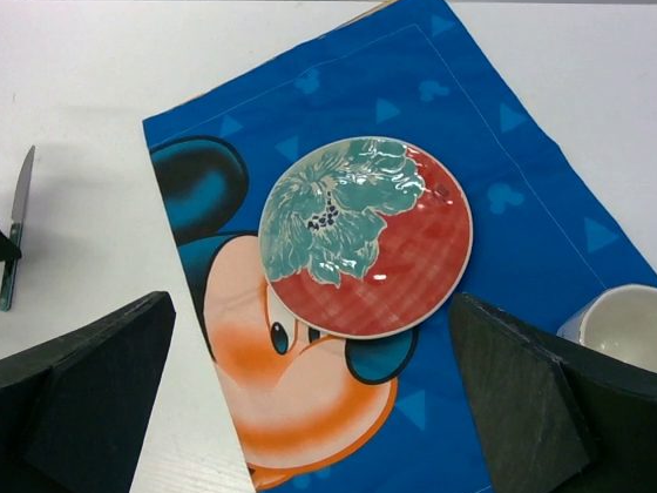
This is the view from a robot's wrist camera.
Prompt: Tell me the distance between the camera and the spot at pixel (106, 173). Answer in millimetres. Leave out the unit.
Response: 581

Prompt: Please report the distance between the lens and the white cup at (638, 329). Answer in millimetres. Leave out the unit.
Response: 352

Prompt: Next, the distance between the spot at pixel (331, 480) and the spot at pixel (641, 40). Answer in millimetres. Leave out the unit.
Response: 560

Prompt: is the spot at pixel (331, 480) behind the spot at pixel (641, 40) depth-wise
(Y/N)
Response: N

